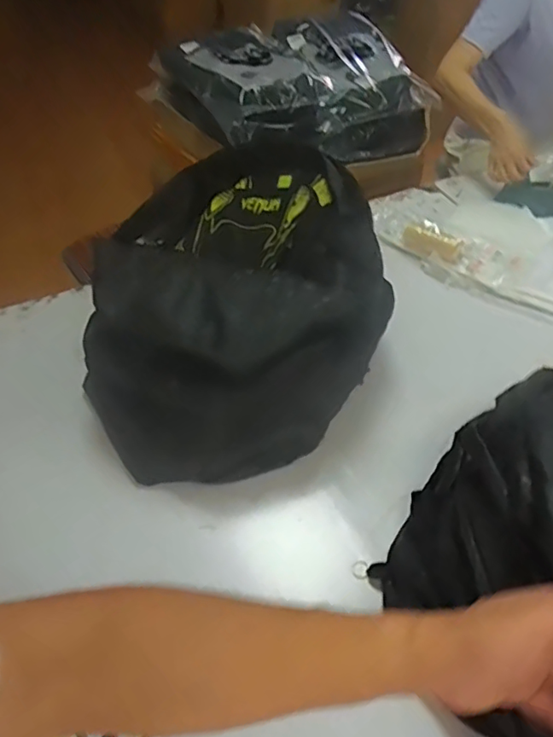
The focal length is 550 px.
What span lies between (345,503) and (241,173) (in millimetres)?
604

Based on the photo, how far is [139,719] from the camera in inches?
12.59

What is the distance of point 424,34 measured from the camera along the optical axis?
69.80 inches

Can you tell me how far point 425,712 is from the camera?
0.63 m

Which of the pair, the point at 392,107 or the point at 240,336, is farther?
the point at 392,107

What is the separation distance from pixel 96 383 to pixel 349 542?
482mm

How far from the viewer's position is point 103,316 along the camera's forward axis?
901 mm

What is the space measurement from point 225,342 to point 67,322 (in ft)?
1.60

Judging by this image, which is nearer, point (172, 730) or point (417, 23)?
point (172, 730)

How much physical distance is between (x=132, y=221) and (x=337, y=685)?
0.74m

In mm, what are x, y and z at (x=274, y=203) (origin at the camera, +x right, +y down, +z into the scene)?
(-3, -264, 886)

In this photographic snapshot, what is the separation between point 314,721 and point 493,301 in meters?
0.78

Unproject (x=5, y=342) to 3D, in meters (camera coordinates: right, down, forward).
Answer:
(-0.526, -0.051, 1.075)

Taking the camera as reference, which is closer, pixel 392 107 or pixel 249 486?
pixel 249 486

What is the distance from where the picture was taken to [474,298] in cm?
107.5

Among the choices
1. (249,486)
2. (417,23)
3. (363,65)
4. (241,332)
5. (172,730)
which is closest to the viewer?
(172,730)

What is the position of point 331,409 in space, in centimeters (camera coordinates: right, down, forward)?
(8.5, 6.3, 85.6)

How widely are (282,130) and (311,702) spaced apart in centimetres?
111.8

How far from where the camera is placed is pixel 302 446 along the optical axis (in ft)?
2.85

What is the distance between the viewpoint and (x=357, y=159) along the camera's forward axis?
1.30 m

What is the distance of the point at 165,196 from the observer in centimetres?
90.5

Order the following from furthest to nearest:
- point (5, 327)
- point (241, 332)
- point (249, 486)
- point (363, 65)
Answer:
1. point (363, 65)
2. point (5, 327)
3. point (249, 486)
4. point (241, 332)

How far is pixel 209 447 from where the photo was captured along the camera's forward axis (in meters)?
0.84
